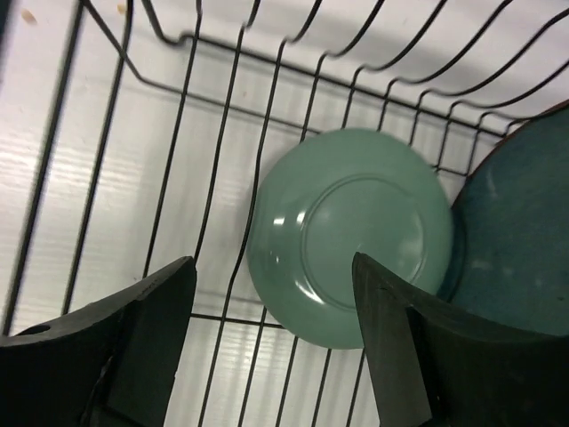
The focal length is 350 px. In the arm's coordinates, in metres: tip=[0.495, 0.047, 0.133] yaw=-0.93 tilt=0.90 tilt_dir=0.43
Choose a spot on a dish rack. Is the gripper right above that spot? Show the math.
Dish rack: at (127, 199)
Where the gripper would land: (241, 243)
Error right in the image ~ -0.076 m
Error up in the image ~ 0.032 m
Image right, in the arm's axes = (cos(yaw), sin(yaw)) = (cos(-0.93), sin(-0.93)) = (0.598, -0.802)
Image up, in the arm's axes = (-sin(yaw), cos(yaw)) = (0.802, 0.598)
Move = error right * image right + error up * image up = -0.076 * (0.598, -0.802) + 0.032 * (0.802, 0.598) = (-0.020, 0.080) m
Goal = tip + move = (0.495, 0.047) + (-0.020, 0.080) = (0.475, 0.127) m
Distance to move = sqrt((-0.020)**2 + 0.080**2) = 0.082 m
Lined up (within 0.02 m)? 0.082 >= 0.02, so no
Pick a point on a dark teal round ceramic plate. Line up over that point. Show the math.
Dark teal round ceramic plate: at (508, 270)
Where the gripper would land: (241, 243)
Error right in the image ~ 0.154 m
Error up in the image ~ -0.015 m
Image right, in the arm's axes = (cos(yaw), sin(yaw)) = (cos(-0.93), sin(-0.93)) = (0.598, -0.802)
Image up, in the arm's axes = (-sin(yaw), cos(yaw)) = (0.802, 0.598)
Move = error right * image right + error up * image up = 0.154 * (0.598, -0.802) + (-0.015) * (0.802, 0.598) = (0.080, -0.132) m
Goal = tip + move = (0.495, 0.047) + (0.080, -0.132) = (0.575, -0.085) m
Distance to move = sqrt(0.080**2 + (-0.132)**2) = 0.154 m
Already lined up (within 0.02 m)? 0.154 >= 0.02, so no
